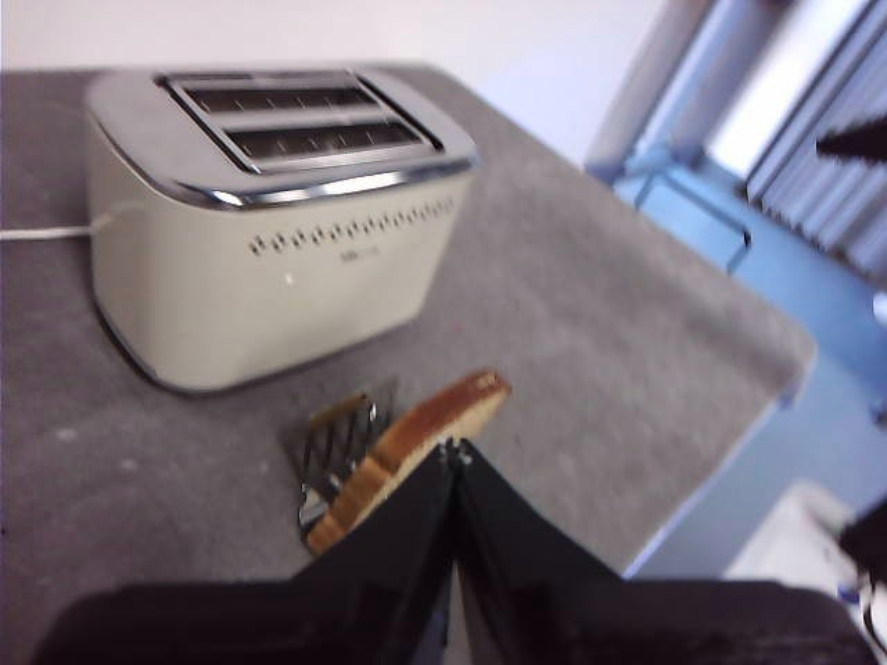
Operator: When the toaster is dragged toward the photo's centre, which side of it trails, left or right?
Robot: left
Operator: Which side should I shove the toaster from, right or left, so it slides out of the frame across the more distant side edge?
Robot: left
